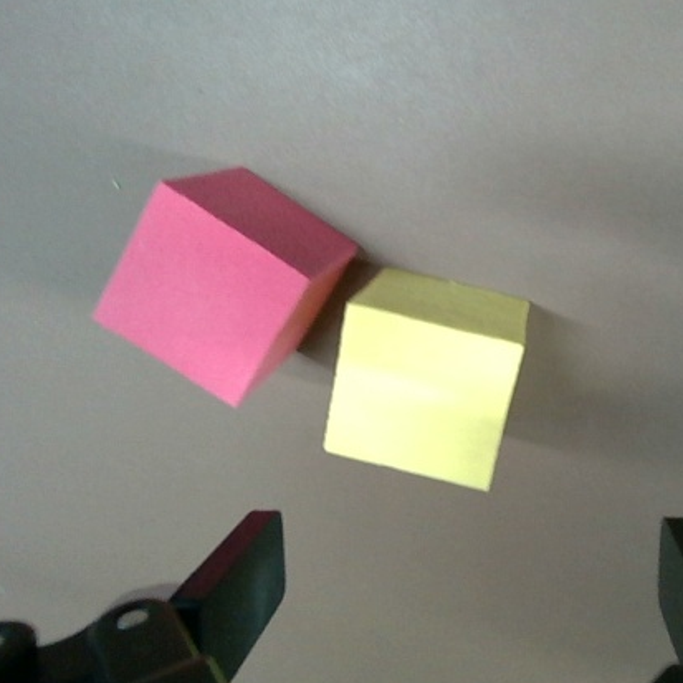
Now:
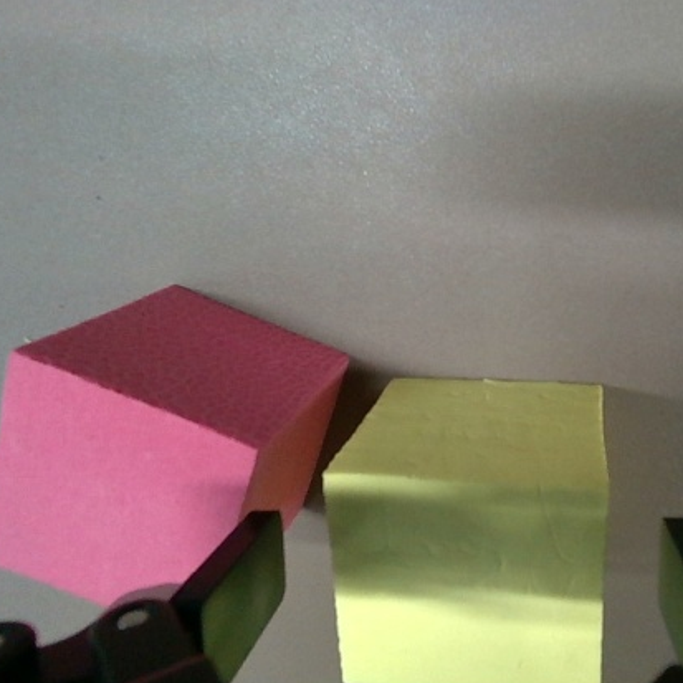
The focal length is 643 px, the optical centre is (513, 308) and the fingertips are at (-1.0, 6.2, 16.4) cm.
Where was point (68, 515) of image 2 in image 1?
[166, 299]
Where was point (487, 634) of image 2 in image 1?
[427, 427]
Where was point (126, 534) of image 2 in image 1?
[202, 320]
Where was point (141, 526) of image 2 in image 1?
[215, 316]
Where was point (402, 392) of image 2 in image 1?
[395, 275]
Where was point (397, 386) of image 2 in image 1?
[391, 271]
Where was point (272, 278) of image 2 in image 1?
[315, 177]
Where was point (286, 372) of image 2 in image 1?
[320, 242]
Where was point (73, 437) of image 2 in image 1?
[185, 246]
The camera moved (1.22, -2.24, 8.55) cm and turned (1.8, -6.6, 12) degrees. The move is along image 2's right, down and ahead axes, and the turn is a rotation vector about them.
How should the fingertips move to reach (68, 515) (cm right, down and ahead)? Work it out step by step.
Match in image 1: (166, 299)
Lens distortion: small
Without the rotation = (166, 299) rotated by (-1.8, 6.6, -12) degrees = (263, 380)
Disparity in x = 263 - 68 = 195 px
Pixels from centre = 263 - 513 = -250 px
Depth = (focal length × move right - pixels from centre × move ahead) / disparity = (643 × 1.22 - (-250) × 8.55) / 195 = (784.46 - (-2137.5)) / 195 = 2921.96 / 195 = 15.0 cm
Right of the camera = (x - centre x) × depth / focal length = (68 - 513) × 15.0 / 643 = -10.4 cm
Down from the camera = (y - centre y) × depth / focal length = (515 - 308) × 15.0 / 643 = 4.8 cm
From the fingertips = (right, down, depth) - fingertips = (-10.4, 4.8, 15.0) - (-1.0, 6.2, 16.4) = (-9.4, -1.4, -1.4) cm
Would the fingertips close on that exact spot? no
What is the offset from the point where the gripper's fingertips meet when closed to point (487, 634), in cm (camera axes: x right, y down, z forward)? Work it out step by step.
Match in image 1: (427, 427)
Lens distortion: small
Without the rotation = (427, 427) rotated by (-1.8, 6.6, -12) degrees = (529, 455)
Disparity in y = 455 - 634 = -179 px
Pixels from centre = 455 - 308 = 147 px
Depth = (focal length × move down - pixels from centre × move ahead) / disparity = (643 × (-2.24) - 147 × 8.55) / (-179) = (-1440.32 - 1256.85) / (-179) = -2697.17 / (-179) = 15.1 cm
Right of the camera = (x - centre x) × depth / focal length = (487 - 513) × 15.1 / 643 = -0.6 cm
Down from the camera = (y - centre y) × depth / focal length = (634 - 308) × 15.1 / 643 = 7.7 cm
From the fingertips = (right, down, depth) - fingertips = (-0.6, 7.7, 15.1) - (-1.0, 6.2, 16.4) = (0.4, 1.5, -1.3) cm
Would the fingertips close on that exact spot? maybe
